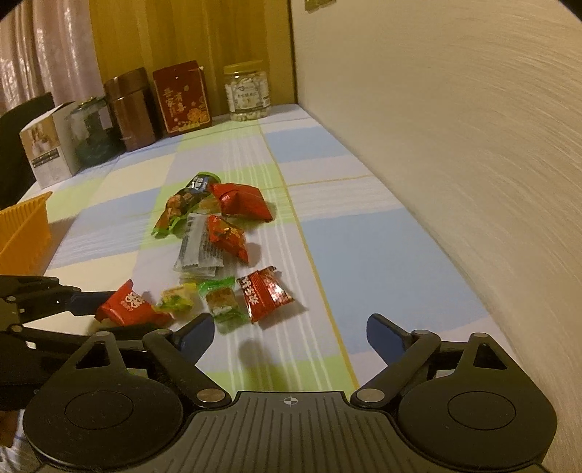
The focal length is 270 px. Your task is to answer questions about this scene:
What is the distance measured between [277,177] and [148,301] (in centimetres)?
22.2

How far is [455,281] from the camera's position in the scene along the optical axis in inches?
7.78

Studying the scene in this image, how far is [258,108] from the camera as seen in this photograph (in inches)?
21.59

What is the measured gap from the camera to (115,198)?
36.8cm

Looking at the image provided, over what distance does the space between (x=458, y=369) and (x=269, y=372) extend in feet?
0.411

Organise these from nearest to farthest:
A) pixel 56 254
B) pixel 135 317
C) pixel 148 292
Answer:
pixel 135 317, pixel 148 292, pixel 56 254

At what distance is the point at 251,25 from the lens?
19.11 inches

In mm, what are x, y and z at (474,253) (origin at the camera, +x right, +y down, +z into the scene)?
(152, 1, 185)

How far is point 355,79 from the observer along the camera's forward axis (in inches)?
12.35

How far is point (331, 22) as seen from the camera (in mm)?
315

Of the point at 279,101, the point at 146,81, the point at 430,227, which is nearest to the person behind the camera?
the point at 430,227

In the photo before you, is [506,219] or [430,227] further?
[430,227]

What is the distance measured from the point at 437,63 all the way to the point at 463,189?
0.360ft

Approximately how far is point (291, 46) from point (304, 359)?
69.6 cm

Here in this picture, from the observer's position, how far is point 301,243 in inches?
9.81

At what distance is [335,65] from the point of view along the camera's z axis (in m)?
0.360

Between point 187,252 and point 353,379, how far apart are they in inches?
6.42

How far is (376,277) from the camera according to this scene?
211 mm

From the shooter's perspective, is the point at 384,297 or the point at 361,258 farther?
the point at 361,258

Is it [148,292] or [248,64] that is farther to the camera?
[248,64]

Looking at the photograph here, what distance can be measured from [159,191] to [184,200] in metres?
0.102

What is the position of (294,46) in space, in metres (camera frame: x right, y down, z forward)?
(0.014, -0.518, 0.542)

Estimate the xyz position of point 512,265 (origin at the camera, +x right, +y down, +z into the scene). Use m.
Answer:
(0.157, 0.010, 0.144)
